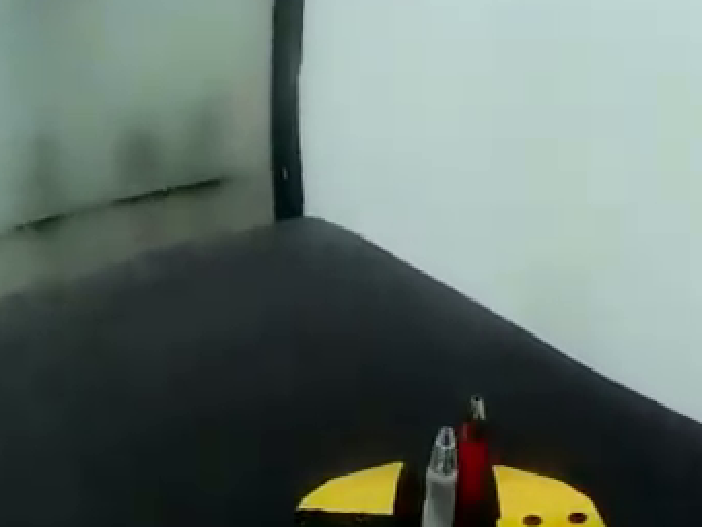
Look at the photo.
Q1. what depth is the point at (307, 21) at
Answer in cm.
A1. About 67.6 cm from the camera.

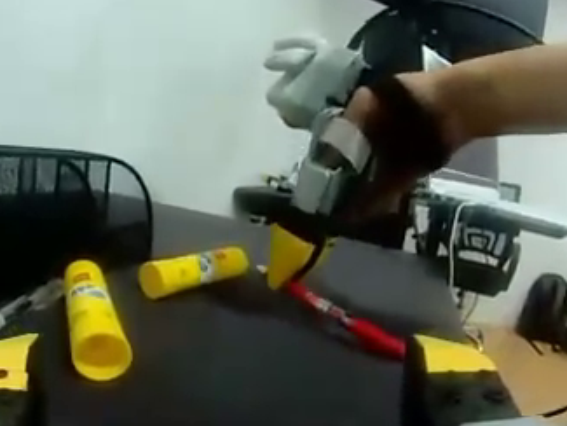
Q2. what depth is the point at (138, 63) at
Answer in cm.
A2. About 79.3 cm from the camera.

